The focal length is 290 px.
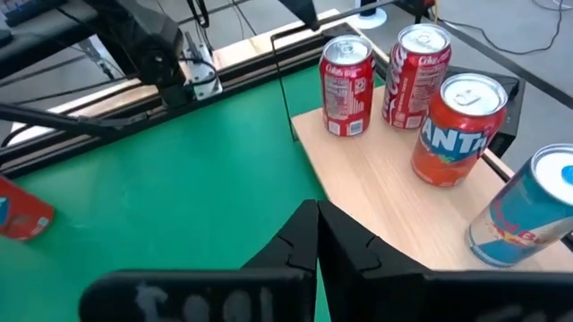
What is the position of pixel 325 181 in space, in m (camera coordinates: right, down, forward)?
(0.049, 0.024, 0.379)

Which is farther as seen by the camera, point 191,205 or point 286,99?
point 286,99

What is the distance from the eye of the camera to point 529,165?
19.8 cm

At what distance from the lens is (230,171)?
0.467 metres

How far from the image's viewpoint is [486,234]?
0.872 feet

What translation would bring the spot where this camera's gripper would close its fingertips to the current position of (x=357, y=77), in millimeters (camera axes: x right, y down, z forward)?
(64, -109, 201)

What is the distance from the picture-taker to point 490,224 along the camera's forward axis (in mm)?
255

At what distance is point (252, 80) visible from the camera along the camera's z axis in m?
0.572

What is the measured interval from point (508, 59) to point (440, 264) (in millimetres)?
1938

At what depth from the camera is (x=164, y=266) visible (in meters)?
0.389

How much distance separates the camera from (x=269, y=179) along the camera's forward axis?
0.448 metres

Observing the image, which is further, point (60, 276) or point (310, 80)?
point (310, 80)

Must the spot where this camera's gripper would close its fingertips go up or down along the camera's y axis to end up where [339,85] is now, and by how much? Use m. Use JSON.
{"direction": "up", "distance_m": 0.104}

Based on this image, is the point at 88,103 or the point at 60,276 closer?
the point at 60,276

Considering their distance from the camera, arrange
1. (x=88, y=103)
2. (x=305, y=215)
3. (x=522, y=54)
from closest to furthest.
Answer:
(x=305, y=215) < (x=88, y=103) < (x=522, y=54)

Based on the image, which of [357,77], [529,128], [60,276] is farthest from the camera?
[529,128]

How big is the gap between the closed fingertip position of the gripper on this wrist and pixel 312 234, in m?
0.033

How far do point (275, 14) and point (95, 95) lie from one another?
2.016 metres

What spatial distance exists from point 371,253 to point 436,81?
0.314m

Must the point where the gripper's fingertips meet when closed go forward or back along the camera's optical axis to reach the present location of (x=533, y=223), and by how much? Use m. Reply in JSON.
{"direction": "forward", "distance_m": 0.101}

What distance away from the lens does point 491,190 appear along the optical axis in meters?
0.343

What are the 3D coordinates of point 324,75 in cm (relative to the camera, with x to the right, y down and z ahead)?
(4.1, -9.8, 32.8)

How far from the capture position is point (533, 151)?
1312mm

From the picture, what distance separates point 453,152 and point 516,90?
29.55 inches

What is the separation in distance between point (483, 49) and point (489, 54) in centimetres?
5.7

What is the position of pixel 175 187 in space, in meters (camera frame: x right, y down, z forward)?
(-0.178, 0.040, 0.462)

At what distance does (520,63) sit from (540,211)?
1.967 m
